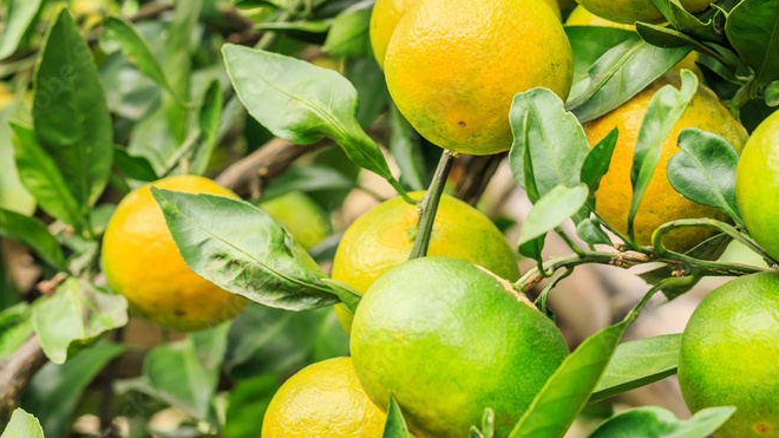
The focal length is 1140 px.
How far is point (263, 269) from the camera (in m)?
0.373
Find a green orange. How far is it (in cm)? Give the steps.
Location: (452, 348)
Opposite edges: (355, 311), (544, 381)
Apparent size = sqrt((544 - 355)^2 + (381 - 311)^2) = 202 px
Actual size ≈ 5.7 cm
Distance = focal length * actual size / apparent size = 1140 * 5.7 / 202 = 32.2 cm
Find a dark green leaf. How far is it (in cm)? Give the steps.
Location: (243, 249)
Opposite edges: (151, 190), (333, 304)
Apparent size = sqrt((333 - 151)^2 + (304 - 190)^2) = 215 px
Actual size ≈ 7.0 cm
Distance = focal length * actual size / apparent size = 1140 * 7.0 / 215 = 37.1 cm
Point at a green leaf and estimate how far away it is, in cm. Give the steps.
Location: (72, 111)
Opposite edges: (60, 10), (89, 206)
Apparent size = sqrt((89 - 60)^2 + (206 - 10)^2) = 198 px
Actual size ≈ 8.9 cm
Distance = focal length * actual size / apparent size = 1140 * 8.9 / 198 = 51.2 cm
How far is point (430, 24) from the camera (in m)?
0.354
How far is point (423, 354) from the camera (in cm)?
32.3
